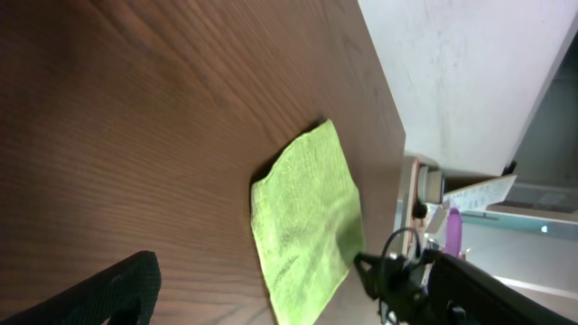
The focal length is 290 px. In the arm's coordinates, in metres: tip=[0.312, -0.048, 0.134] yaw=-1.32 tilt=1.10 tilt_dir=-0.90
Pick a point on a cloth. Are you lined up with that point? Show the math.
Cloth: pixel (305, 218)
Going straight down, the gripper lands at: (66, 209)
Offset right in the picture ≈ 0.289 m
Offset up in the picture ≈ -0.070 m
Picture right, in the arm's axes = (cos(yaw), sin(yaw)) = (cos(-1.32), sin(-1.32)) = (0.248, -0.969)
Picture up, in the arm's axes = (-sin(yaw), cos(yaw)) = (0.969, 0.248)
Move = offset right * picture right + offset up * picture up = 0.289 * (0.248, -0.969) + (-0.070) * (0.969, 0.248) = (0.004, -0.297) m
New position = tip + move = (0.312, -0.048) + (0.004, -0.297) = (0.316, -0.345) m
Length of the move = sqrt(0.004^2 + (-0.297)^2) = 0.297 m
Lined up (within 0.02 m)? 0.297 >= 0.02, so no
